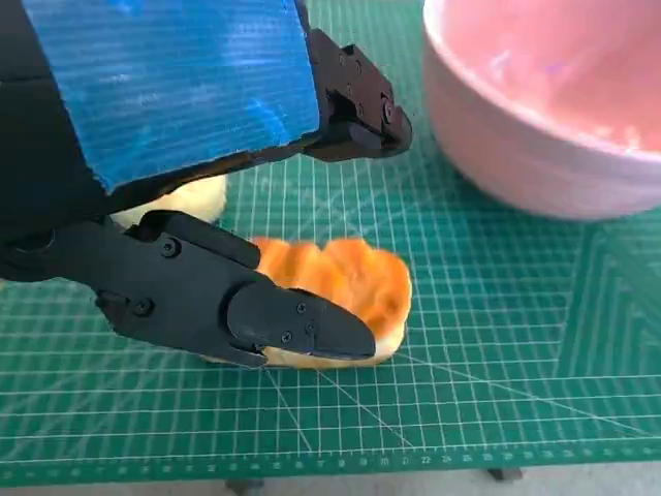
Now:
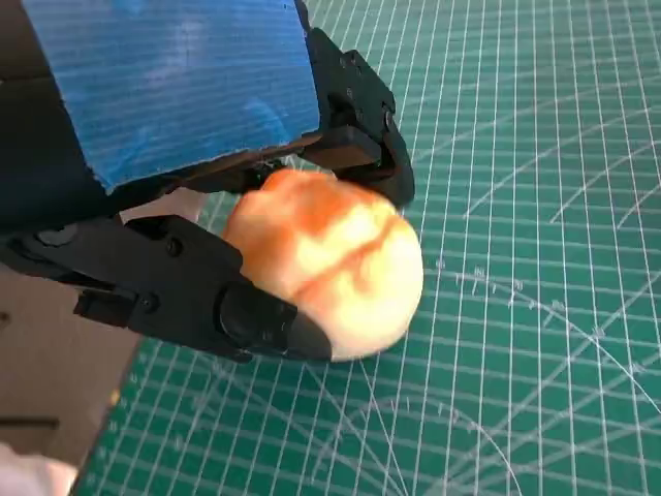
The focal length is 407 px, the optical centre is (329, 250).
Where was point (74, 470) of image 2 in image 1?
out of view
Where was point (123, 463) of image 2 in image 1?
[10, 321]
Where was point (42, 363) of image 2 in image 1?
out of view
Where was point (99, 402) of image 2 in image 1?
out of view
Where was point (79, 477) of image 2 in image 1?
out of view
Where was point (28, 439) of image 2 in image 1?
out of view
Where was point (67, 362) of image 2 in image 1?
out of view
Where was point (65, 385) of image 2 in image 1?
out of view
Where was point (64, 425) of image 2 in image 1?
out of view
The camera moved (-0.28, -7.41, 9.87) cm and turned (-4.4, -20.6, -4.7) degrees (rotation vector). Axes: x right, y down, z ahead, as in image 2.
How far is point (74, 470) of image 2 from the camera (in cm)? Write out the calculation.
In image 1: out of view, so can't triangulate
Depth ~ 15.9 cm
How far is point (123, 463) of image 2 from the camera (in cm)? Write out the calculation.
In image 1: (10, 321)
Lens distortion: small
Corrected for the turn = (10, 321) rotated by (4.4, 20.6, 4.7) degrees = (200, 263)
Disparity in y = 263 - 463 = -200 px
Pixels from centre = 263 - 250 = 13 px
Depth = (focal length * move down - pixels from centre * move ahead) / disparity = (407 * (-7.41) - 13 * 9.87) / (-200) = (-3015.87 - 128.31) / (-200) = -3144.18 / (-200) = 15.7 cm
